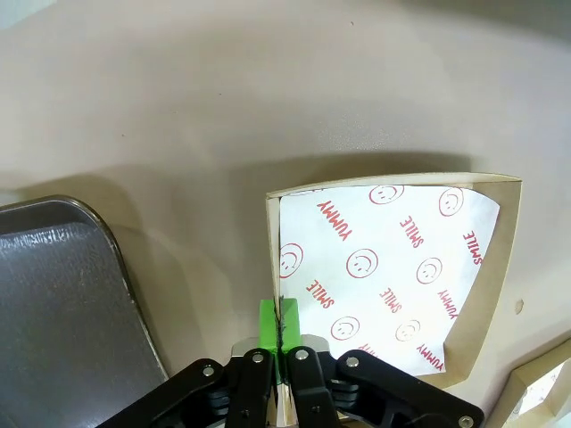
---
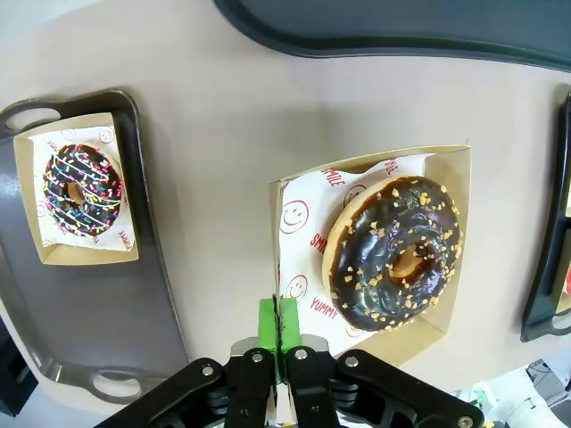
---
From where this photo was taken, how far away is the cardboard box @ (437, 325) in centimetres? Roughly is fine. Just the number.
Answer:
21
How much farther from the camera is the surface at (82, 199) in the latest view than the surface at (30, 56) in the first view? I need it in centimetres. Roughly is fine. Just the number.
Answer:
14
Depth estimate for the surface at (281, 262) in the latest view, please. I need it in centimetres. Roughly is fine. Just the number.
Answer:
15
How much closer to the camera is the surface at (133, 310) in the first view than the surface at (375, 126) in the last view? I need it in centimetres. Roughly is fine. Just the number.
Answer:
13
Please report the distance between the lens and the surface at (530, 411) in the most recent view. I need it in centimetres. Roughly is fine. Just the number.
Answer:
49
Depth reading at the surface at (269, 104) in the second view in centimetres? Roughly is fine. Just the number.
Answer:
29
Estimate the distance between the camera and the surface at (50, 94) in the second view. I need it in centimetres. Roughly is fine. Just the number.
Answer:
27
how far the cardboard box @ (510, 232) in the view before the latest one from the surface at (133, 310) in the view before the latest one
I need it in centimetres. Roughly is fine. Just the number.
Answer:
22
